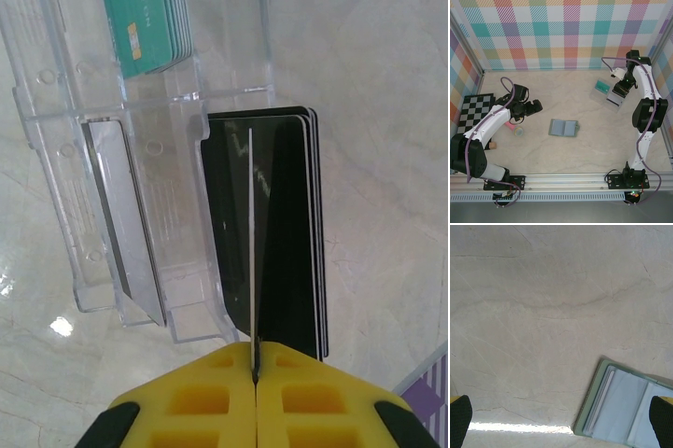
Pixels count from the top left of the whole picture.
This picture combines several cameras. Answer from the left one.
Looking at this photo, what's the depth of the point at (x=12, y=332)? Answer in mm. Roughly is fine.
approximately 228 millimetres
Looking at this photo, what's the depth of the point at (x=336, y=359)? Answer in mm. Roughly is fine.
approximately 271 millimetres
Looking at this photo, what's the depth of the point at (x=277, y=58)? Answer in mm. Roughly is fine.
approximately 201 millimetres
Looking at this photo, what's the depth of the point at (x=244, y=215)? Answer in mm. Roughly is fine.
approximately 122 millimetres
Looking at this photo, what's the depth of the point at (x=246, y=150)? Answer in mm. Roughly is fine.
approximately 113 millimetres
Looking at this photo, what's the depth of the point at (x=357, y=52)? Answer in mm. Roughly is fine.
approximately 206 millimetres
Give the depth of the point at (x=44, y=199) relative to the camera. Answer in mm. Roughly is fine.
approximately 207 millimetres
